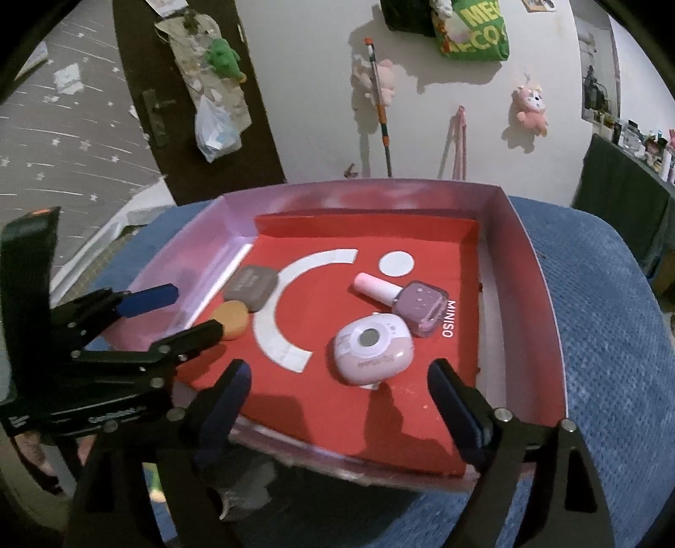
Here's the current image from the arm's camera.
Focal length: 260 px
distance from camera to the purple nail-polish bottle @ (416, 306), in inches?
7.0 inches
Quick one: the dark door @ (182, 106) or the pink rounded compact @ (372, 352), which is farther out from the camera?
the dark door
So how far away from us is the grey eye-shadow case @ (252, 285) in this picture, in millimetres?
232 millimetres
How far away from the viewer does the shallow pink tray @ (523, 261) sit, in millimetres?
138 millimetres
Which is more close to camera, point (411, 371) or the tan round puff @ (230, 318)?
point (411, 371)
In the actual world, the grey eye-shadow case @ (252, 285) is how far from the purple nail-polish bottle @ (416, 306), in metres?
0.146 metres
